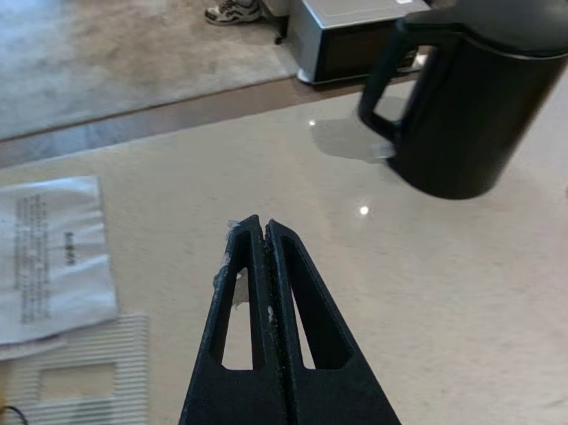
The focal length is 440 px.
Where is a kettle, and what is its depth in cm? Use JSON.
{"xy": [507, 42], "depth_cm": 38.4}
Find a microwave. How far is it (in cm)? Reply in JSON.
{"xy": [339, 28], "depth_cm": 166.7}
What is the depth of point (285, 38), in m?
2.024
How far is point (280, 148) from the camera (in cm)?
56.3
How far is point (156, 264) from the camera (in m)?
0.470
